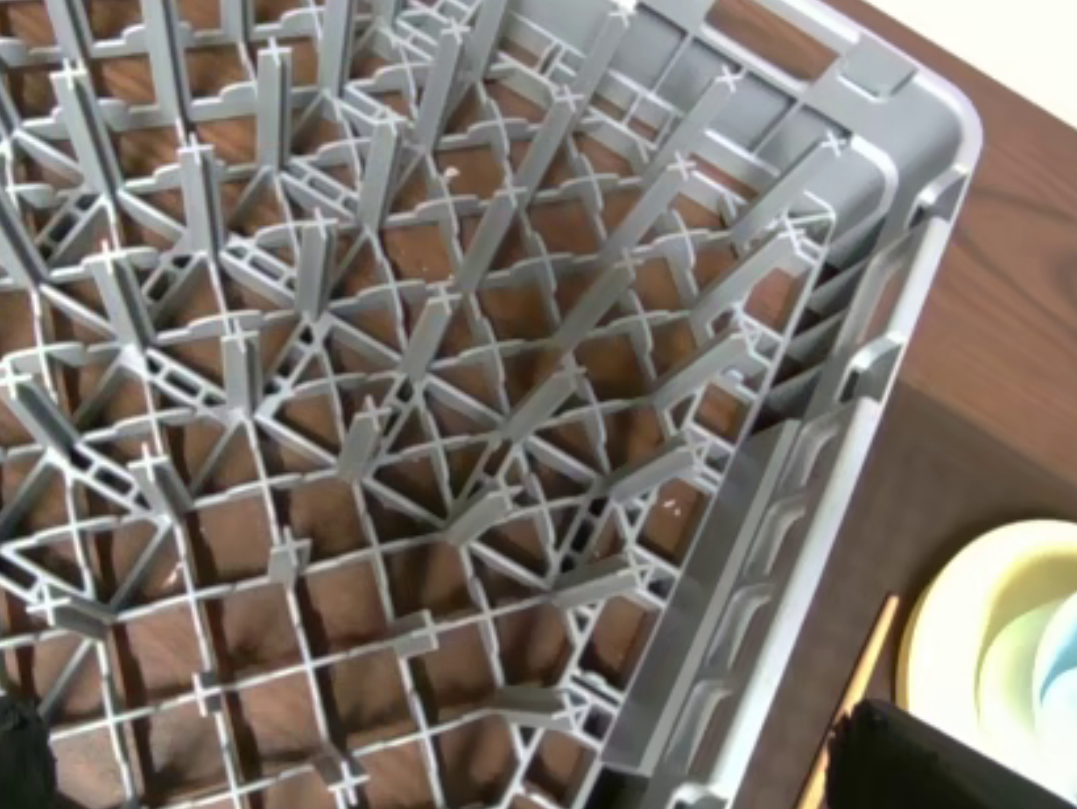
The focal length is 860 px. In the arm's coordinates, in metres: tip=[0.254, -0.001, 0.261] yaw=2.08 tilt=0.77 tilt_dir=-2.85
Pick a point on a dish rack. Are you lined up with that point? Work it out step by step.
Dish rack: at (376, 369)
Going straight down, the gripper lands at: (294, 713)
Gap right in the image ≈ 0.029 m
Gap up in the image ≈ 0.149 m
Image right, in the arm's axes = (cos(yaw), sin(yaw)) = (cos(2.08), sin(2.08)) = (-0.487, 0.873)
Image up, in the arm's axes = (-sin(yaw), cos(yaw)) = (-0.873, -0.487)
Move = gap right * image right + gap up * image up = 0.029 * (-0.487, 0.873) + 0.149 * (-0.873, -0.487) = (-0.144, -0.047) m
Target = tip + move = (0.254, -0.001) + (-0.144, -0.047) = (0.110, -0.048) m
Distance to move = sqrt((-0.144)^2 + (-0.047)^2) = 0.151 m
Lined up (within 0.02 m)? 0.151 >= 0.02, so no
